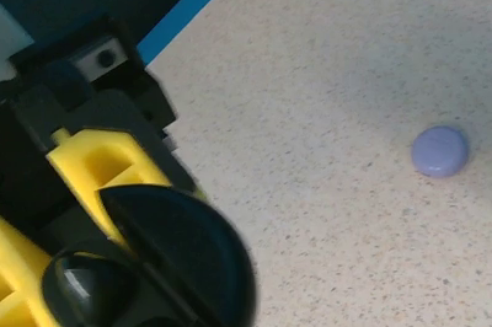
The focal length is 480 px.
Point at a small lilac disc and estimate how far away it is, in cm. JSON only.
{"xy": [439, 150], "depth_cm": 42.0}
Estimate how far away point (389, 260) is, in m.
0.416
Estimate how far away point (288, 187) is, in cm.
49.4
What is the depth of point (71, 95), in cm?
13.1
